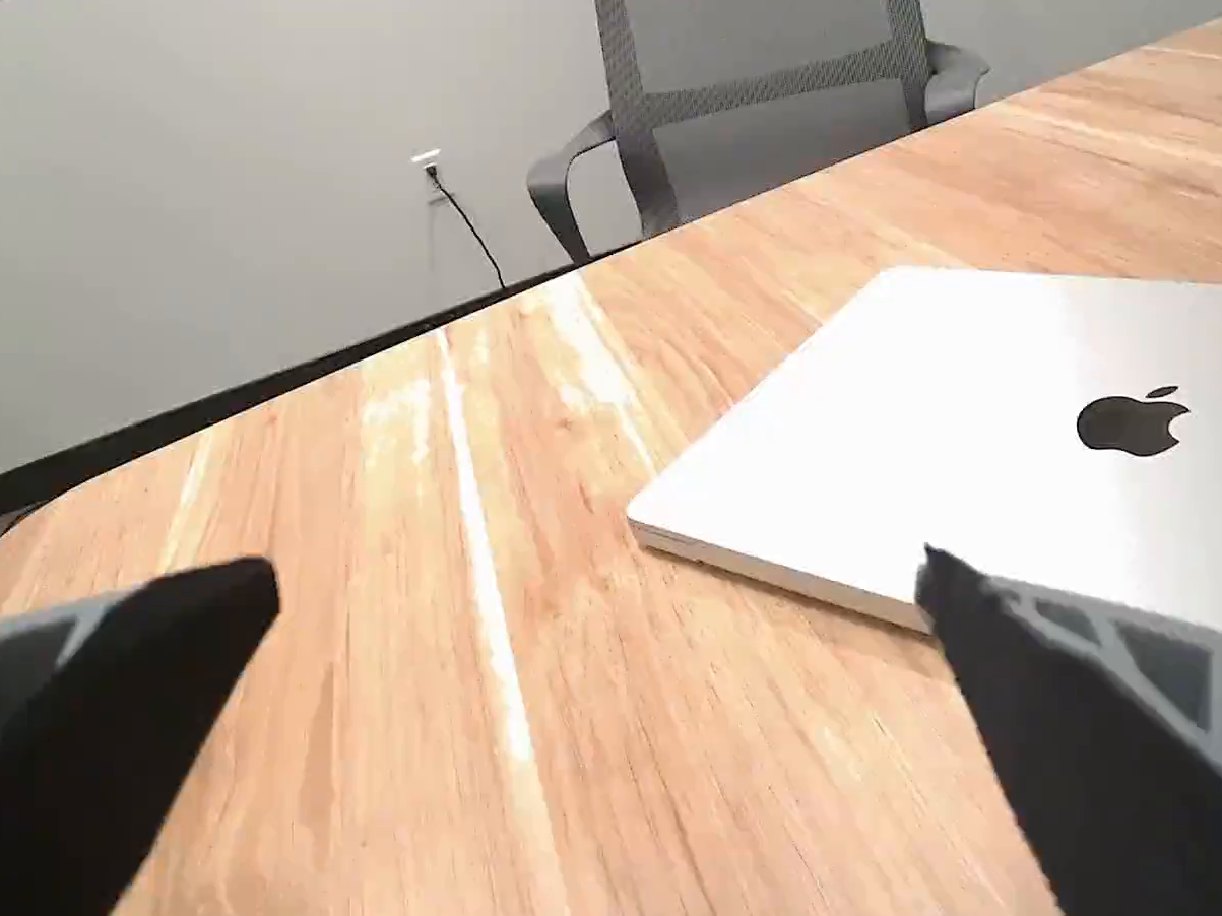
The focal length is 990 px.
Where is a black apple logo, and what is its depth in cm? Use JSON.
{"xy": [1113, 421], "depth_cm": 34.3}
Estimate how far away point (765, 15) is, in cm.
137.0
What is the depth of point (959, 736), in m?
0.267
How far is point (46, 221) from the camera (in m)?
2.289
